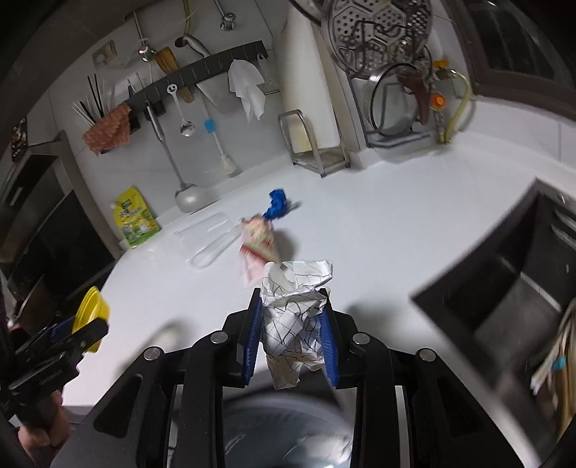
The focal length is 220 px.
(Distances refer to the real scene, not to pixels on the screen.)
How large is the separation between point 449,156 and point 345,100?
28.0 cm

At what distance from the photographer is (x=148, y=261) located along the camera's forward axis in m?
0.465

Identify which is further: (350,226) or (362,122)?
(362,122)

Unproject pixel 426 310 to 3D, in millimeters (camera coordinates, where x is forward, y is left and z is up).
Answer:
(161, -120, -56)

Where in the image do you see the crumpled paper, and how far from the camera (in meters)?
(293, 313), 0.112 meters

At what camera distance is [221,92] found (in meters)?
0.499

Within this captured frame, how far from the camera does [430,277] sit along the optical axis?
0.609ft

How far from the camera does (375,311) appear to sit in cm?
18.3

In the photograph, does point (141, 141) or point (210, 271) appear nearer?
point (210, 271)

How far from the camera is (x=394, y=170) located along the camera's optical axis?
0.409 metres

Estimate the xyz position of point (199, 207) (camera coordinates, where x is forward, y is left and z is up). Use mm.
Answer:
(619, 270, 115)

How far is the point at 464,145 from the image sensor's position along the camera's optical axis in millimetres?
409

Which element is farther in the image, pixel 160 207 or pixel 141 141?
pixel 160 207

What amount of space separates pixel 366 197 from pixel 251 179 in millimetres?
423

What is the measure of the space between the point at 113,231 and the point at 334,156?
750 millimetres

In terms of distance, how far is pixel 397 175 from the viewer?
0.387 meters

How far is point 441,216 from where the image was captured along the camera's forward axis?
0.248 meters

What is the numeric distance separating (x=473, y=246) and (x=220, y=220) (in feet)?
1.589
